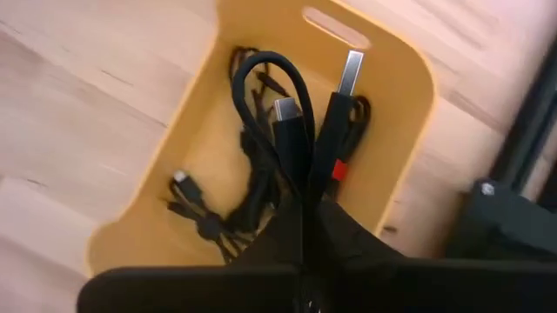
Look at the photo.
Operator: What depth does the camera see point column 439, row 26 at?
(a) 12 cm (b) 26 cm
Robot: b
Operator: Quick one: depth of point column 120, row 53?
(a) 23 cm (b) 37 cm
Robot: a
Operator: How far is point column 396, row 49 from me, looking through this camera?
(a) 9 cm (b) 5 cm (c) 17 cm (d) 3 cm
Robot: c
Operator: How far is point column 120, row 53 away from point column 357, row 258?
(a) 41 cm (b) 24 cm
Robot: b
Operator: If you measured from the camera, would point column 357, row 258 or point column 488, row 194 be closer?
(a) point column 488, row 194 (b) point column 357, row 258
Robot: b
